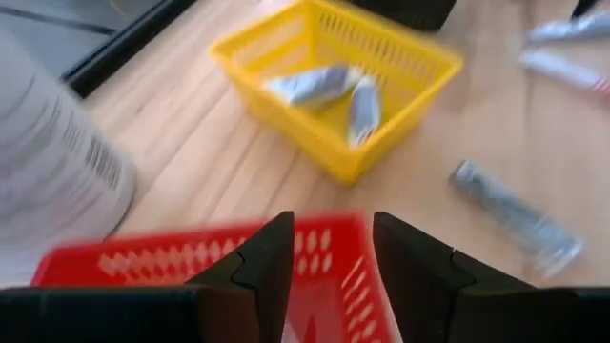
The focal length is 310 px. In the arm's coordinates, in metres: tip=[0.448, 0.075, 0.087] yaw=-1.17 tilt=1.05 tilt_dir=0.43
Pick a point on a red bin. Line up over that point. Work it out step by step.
Red bin: at (181, 257)
Going straight down, the gripper lands at: (333, 301)
Offset right in the picture ≈ -0.076 m
Offset up in the picture ≈ 0.011 m
Picture right, in the arm's axes = (cos(yaw), sin(yaw)) = (cos(-1.17), sin(-1.17)) = (0.390, -0.921)
Picture up, in the arm's axes = (-sin(yaw), cos(yaw)) = (0.921, 0.390)
Move = offset right · picture right + offset up · picture up = -0.076 · (0.390, -0.921) + 0.011 · (0.921, 0.390) = (-0.020, 0.074) m
Target = tip + move = (0.448, 0.075) + (-0.020, 0.074) = (0.428, 0.149) m
Distance to move = √((-0.020)² + 0.074²) = 0.077 m
Lined up already (within 0.02 m)? 0.077 ≥ 0.02, so no
